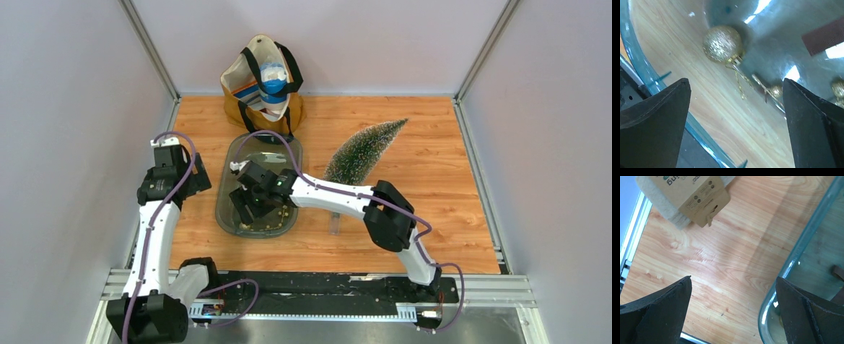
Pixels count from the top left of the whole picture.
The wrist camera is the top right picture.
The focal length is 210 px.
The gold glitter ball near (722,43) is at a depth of 19.0 cm.
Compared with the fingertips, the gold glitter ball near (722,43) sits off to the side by 0.6 cm left.
